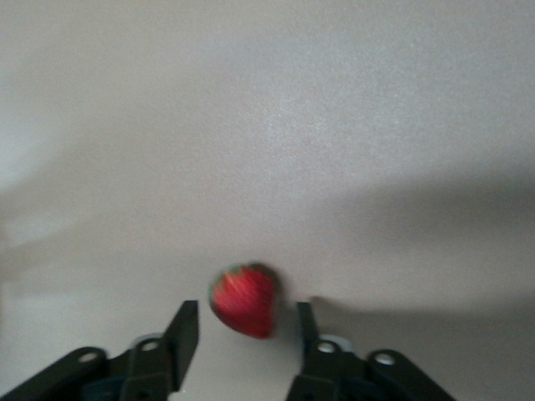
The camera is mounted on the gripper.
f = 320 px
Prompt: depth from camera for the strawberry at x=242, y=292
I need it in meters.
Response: approx. 0.149 meters

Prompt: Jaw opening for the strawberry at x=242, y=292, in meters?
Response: approx. 0.030 meters

